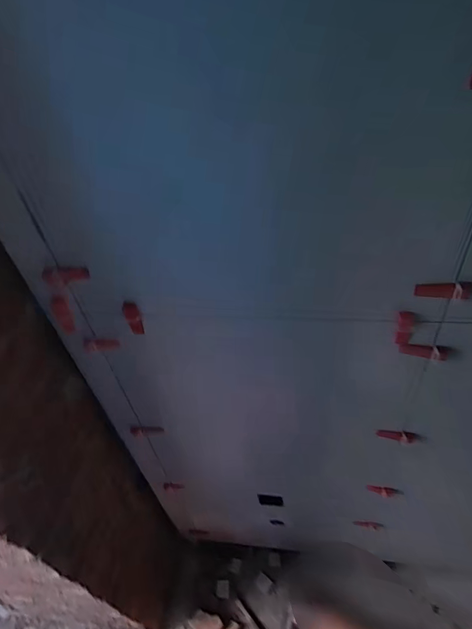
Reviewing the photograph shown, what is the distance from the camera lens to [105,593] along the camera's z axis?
0.946 metres

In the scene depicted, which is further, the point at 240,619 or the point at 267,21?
the point at 240,619

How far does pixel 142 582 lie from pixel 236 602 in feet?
1.394

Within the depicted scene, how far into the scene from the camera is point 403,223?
1.675ft

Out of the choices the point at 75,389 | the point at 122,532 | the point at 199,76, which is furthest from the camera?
the point at 122,532

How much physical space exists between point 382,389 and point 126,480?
74.8cm

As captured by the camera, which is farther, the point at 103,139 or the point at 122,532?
the point at 122,532

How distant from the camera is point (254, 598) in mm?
1350

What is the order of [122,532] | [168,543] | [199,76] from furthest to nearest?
1. [168,543]
2. [122,532]
3. [199,76]

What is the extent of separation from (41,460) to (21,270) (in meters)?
0.370

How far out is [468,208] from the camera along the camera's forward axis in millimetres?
426

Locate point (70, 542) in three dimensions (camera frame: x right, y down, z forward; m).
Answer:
(-0.361, 0.499, 0.825)

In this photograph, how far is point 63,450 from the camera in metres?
0.786

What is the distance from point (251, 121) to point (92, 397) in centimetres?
68.8

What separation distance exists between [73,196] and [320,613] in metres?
1.535

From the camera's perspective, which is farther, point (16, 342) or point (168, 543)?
point (168, 543)

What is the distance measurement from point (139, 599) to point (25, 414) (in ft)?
2.659

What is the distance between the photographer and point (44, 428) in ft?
2.403

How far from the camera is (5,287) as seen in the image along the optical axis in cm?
62.7

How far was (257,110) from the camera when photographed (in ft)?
2.333

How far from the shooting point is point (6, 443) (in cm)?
64.0

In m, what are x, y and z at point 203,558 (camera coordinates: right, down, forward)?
(-0.121, 0.930, 1.413)

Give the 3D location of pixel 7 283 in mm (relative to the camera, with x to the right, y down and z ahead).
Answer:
(-382, -54, 630)
